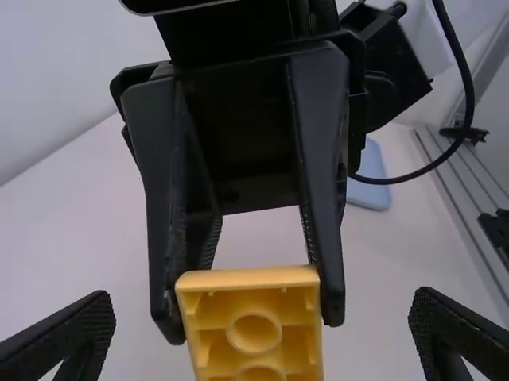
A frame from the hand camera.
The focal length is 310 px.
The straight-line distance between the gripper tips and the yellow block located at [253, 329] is 2 centimeters.
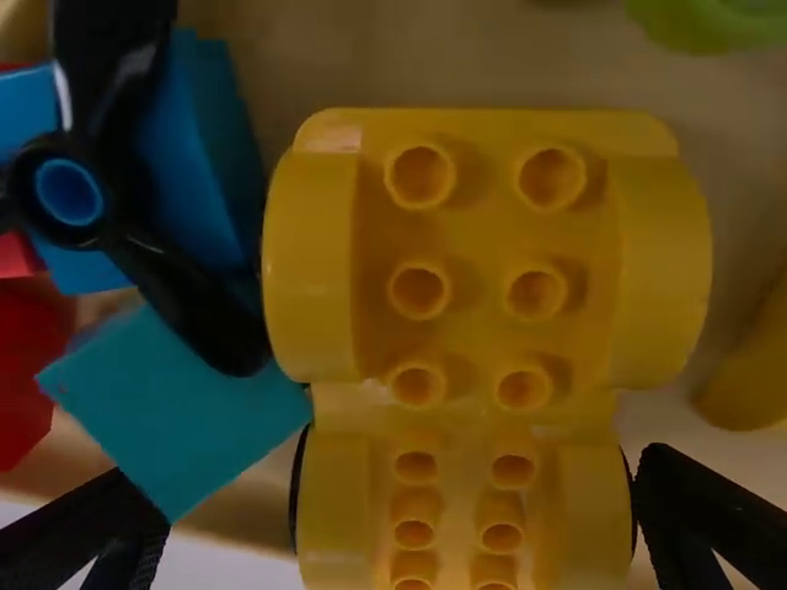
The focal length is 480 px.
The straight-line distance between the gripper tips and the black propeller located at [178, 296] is 5 centimeters.
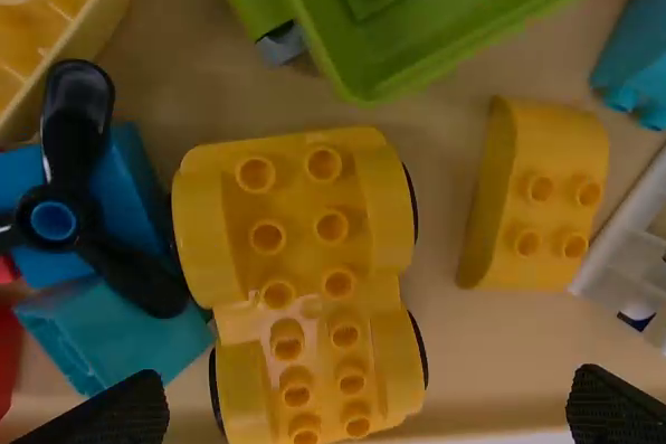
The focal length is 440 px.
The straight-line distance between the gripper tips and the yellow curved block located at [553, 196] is 8 centimeters.
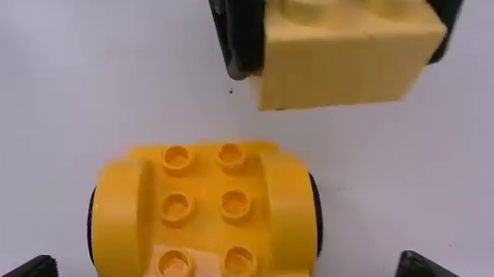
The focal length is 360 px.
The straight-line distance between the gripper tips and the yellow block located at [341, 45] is 6 centimeters.
